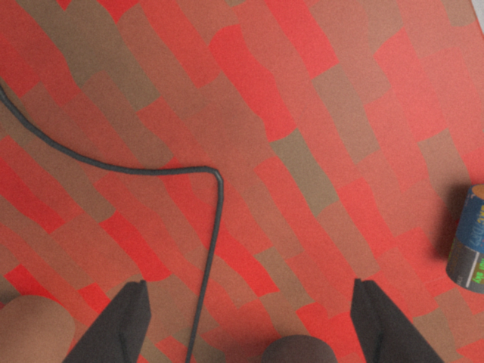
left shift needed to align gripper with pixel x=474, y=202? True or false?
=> False.
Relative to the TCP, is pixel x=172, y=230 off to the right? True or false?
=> False.
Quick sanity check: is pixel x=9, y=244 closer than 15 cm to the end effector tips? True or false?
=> False.
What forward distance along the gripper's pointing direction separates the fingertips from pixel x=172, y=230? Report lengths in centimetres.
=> 11.2
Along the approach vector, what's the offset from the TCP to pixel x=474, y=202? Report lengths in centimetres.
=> 8.7
